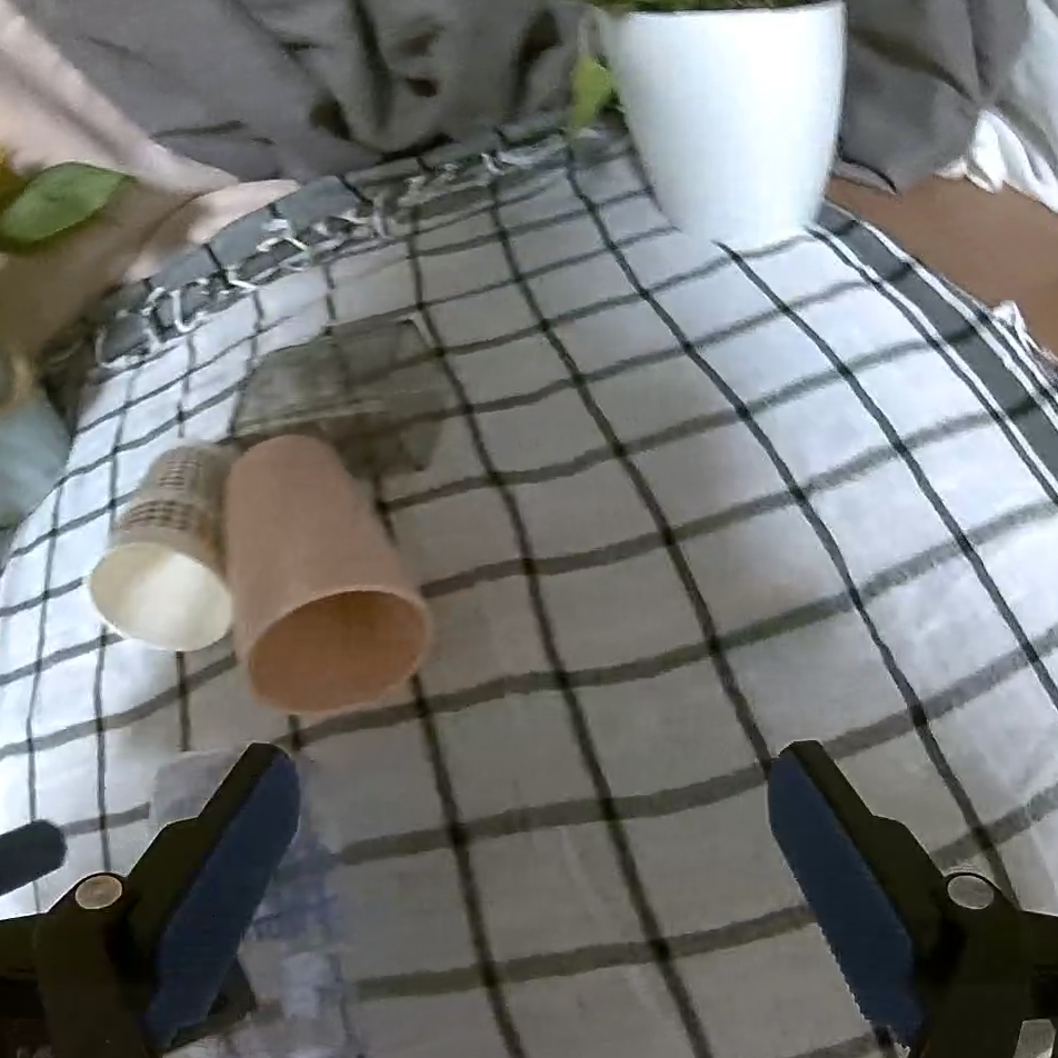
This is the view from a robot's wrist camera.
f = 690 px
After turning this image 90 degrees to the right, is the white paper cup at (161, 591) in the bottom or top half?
top

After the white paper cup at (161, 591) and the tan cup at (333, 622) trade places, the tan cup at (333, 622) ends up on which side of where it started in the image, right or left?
left

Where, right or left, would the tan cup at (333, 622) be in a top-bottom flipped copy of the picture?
left

